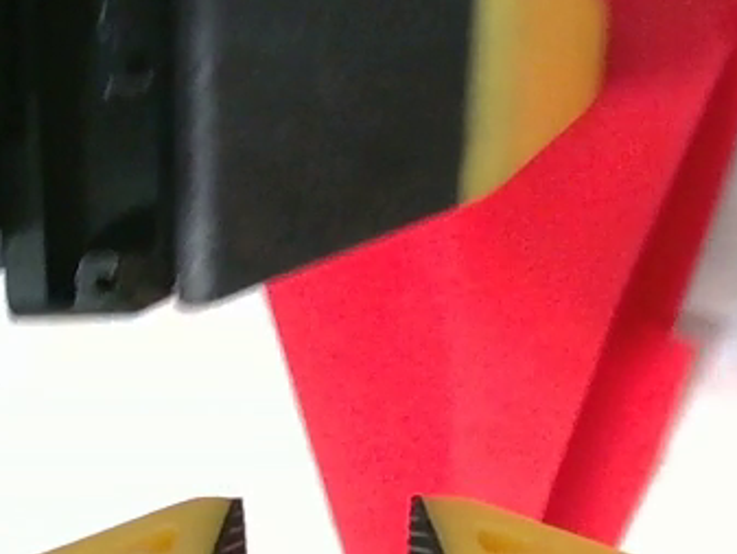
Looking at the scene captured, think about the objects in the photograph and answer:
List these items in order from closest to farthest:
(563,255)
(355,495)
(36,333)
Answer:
(563,255) < (355,495) < (36,333)

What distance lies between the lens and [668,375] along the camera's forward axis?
5.34 inches

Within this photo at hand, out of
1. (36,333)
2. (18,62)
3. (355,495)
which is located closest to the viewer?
(18,62)

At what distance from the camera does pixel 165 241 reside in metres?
0.105

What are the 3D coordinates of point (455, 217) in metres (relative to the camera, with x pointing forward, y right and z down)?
(0.155, 0.016, -0.011)

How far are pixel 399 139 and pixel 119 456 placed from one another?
0.154m

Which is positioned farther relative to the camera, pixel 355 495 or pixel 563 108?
pixel 355 495

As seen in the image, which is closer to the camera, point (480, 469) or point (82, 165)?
point (82, 165)

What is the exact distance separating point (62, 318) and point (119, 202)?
0.016m

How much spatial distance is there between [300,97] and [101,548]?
0.166 ft

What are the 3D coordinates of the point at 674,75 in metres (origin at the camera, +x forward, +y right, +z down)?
(0.130, 0.046, -0.030)

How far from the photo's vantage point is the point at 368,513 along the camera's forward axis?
17.5 cm

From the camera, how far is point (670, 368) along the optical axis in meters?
0.135

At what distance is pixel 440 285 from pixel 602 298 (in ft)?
0.100

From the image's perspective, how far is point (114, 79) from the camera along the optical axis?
0.315ft

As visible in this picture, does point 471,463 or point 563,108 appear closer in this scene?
point 563,108

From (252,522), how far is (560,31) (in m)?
0.130

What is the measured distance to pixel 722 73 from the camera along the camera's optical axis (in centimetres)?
12.7

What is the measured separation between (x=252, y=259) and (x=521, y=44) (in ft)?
0.134

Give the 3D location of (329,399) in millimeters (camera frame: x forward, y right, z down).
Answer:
(179, -8, 25)

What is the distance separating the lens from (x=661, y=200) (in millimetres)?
134

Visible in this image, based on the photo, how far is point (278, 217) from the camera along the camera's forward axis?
9.9 centimetres

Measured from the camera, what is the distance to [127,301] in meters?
0.104
